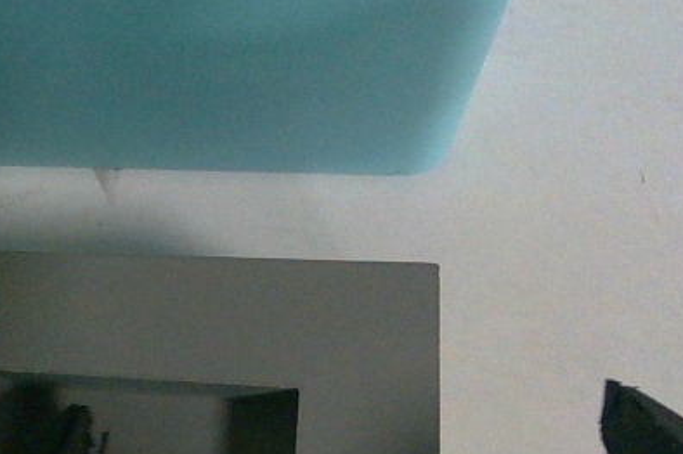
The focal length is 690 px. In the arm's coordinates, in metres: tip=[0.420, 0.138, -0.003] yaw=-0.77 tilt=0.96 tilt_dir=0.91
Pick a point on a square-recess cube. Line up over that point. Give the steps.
Square-recess cube: pixel (366, 354)
Spot straight below the gripper: (317, 412)
Error right in the picture ≈ 0.008 m
Error up in the picture ≈ 0.008 m
Picture right, in the arm's axes = (cos(yaw), sin(yaw)) = (cos(-0.77), sin(-0.77)) = (0.718, -0.696)
Picture up, in the arm's axes = (-sin(yaw), cos(yaw)) = (0.696, 0.718)
Move = error right × picture right + error up × picture up = 0.008 × (0.718, -0.696) + 0.008 × (0.696, 0.718) = (0.011, 0.000) m
New position = tip + move = (0.420, 0.138) + (0.011, 0.000) = (0.431, 0.138) m
Length of the move = √(0.011² + 0.000²) = 0.011 m
Lined up before moving (within 0.02 m)? 0.011 < 0.02, so yes
